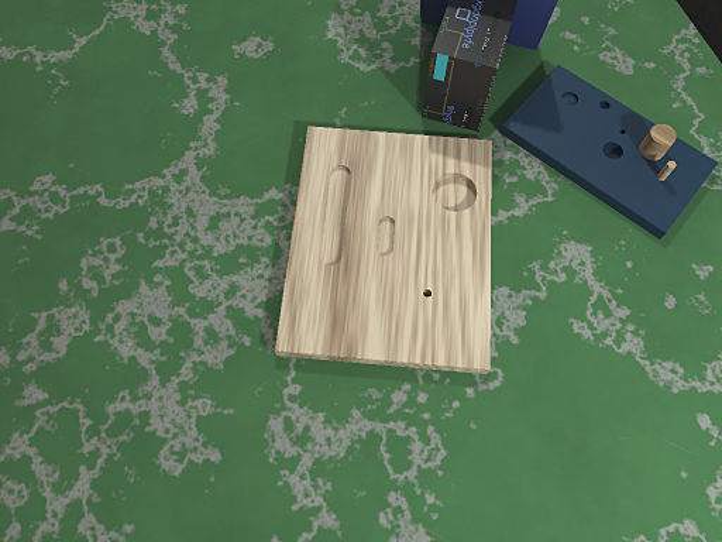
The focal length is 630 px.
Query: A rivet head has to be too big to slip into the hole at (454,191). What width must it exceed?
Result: 0.037 meters
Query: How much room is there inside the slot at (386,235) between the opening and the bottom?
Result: 0.004 meters
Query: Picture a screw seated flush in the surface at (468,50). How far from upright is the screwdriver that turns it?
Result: 0 deg
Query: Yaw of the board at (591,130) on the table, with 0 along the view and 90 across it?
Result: 51 deg
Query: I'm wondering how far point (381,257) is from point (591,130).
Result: 0.221 meters
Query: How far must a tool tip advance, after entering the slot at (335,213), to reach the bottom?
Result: 0.004 meters
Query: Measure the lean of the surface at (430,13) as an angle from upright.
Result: 23 deg
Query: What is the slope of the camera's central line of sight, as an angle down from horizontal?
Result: 66 deg
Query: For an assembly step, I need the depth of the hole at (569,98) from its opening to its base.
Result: 0.003 meters
